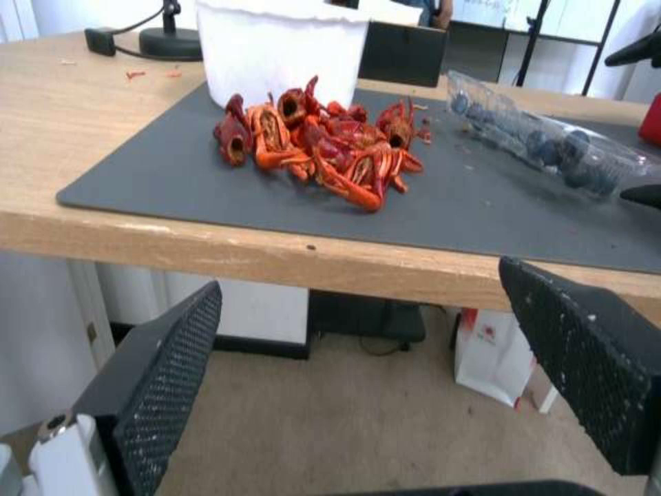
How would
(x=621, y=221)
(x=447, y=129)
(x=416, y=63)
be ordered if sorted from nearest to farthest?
1. (x=621, y=221)
2. (x=447, y=129)
3. (x=416, y=63)

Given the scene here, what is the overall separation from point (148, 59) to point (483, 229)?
1.943 feet

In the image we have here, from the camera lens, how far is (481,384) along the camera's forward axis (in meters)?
1.158

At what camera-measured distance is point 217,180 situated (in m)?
0.273

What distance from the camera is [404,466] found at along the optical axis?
96.3cm

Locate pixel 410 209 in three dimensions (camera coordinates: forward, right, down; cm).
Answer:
(27.0, 6.6, -2.5)

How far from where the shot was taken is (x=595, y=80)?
8.325ft

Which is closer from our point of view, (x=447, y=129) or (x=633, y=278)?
(x=633, y=278)

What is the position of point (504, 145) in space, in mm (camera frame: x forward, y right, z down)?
(389, 206, -92)

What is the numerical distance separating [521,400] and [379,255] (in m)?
1.204

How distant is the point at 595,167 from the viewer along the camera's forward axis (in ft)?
1.002

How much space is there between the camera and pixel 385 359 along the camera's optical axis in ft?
4.048

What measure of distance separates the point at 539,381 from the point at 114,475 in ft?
4.454

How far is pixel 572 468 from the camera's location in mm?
1012

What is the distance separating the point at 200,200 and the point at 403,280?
0.154 m

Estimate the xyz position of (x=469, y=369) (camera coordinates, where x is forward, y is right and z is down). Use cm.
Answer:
(115.8, 49.2, 31.1)

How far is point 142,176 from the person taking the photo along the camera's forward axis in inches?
10.36

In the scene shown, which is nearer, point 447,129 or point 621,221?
point 621,221

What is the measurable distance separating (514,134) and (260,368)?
3.248 ft

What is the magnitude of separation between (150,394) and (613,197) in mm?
424

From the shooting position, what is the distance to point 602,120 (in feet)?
1.964

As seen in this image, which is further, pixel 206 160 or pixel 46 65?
pixel 46 65

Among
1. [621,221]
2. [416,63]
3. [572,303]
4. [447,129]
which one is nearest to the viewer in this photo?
[572,303]
